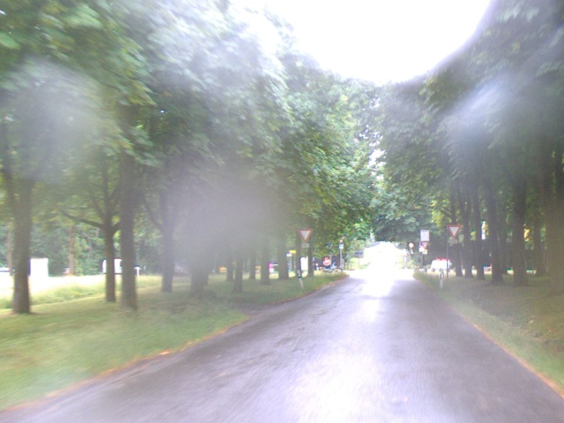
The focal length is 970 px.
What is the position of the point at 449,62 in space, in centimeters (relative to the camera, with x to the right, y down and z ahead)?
(316, -269, 1821)

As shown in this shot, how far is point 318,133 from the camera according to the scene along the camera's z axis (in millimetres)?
39201

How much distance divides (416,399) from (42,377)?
479 cm

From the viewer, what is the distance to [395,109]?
118 ft

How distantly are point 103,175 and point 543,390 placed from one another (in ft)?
111

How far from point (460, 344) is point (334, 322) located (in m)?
6.41

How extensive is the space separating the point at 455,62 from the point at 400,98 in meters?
19.8

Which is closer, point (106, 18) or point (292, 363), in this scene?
point (292, 363)

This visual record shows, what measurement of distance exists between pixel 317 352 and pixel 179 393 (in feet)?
14.5

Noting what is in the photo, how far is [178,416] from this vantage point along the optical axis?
9.53 metres

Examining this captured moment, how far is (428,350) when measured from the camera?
15162 mm

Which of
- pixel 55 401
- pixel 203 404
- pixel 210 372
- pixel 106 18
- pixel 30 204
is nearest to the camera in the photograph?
pixel 203 404

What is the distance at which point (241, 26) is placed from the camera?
24343 millimetres

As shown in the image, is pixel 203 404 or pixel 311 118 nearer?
pixel 203 404

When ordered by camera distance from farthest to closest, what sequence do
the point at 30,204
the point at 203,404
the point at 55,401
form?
the point at 30,204 > the point at 55,401 > the point at 203,404

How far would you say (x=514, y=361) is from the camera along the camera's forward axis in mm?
13662

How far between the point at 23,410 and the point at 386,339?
27.2 feet

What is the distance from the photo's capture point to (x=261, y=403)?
10103 millimetres

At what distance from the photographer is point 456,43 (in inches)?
731

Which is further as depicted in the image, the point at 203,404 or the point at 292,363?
the point at 292,363

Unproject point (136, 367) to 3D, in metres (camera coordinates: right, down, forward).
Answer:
(-2.16, 2.23, 14.87)

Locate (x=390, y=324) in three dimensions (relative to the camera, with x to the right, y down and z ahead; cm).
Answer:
(242, 241, 2156)

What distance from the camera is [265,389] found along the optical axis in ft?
37.6
